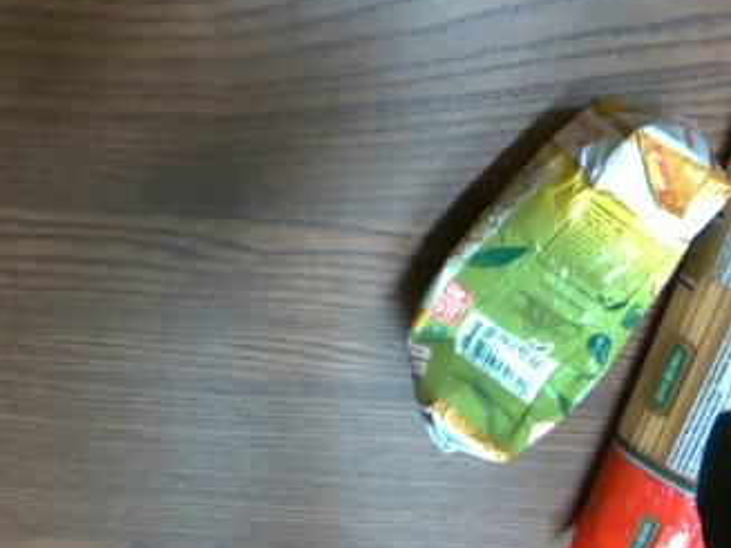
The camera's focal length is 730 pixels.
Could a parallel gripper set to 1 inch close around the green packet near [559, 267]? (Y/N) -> N
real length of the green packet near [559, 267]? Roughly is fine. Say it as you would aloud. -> Five inches
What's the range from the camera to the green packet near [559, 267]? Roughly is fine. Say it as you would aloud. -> Ten inches
